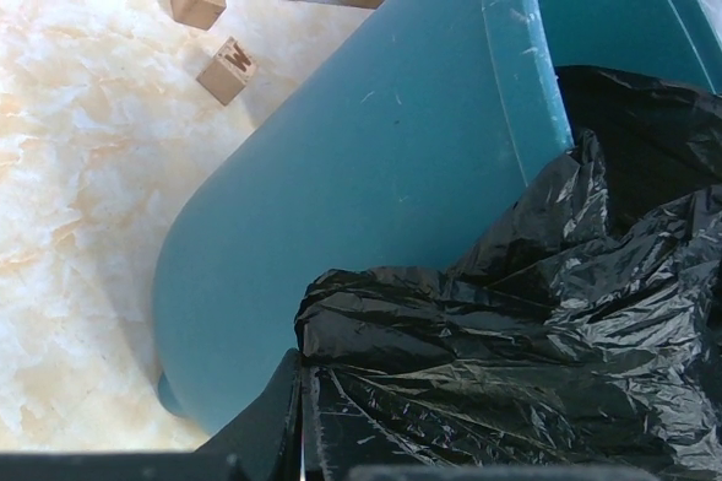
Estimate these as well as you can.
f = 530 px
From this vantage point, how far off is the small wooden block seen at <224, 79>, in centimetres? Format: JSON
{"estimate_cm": 39.2}
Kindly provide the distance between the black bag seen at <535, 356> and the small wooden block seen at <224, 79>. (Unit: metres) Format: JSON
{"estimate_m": 0.345}
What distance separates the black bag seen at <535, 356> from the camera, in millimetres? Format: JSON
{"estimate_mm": 116}
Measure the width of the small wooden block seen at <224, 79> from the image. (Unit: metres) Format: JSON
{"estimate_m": 0.039}
